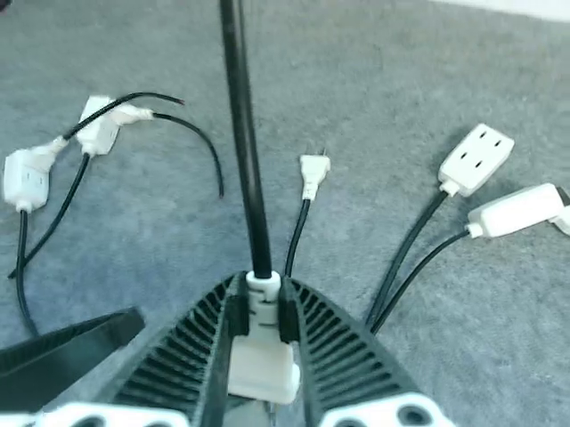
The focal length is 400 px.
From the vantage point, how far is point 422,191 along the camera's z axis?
1.036ft

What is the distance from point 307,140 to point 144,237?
173mm

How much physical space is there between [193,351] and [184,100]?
0.386 m

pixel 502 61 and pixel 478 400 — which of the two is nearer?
pixel 478 400

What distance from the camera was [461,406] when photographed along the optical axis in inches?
9.55

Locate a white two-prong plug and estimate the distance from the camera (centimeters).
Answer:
[260,360], 14.0 centimeters

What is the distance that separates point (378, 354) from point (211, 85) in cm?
39.8

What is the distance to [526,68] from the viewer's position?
0.351 metres

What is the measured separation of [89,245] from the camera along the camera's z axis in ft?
1.232

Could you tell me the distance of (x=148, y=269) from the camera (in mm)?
352

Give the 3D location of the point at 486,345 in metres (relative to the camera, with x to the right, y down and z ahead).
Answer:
(0.128, 0.086, 0.255)

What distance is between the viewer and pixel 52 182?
1.385 feet

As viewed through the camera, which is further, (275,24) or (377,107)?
(275,24)

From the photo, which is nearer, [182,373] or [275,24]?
[182,373]

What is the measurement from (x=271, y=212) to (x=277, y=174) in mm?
39

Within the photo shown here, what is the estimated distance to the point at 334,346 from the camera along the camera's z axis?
9.7cm

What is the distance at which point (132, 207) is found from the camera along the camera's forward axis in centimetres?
38.9

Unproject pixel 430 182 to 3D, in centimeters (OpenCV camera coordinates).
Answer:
(11.6, -2.1, 31.8)
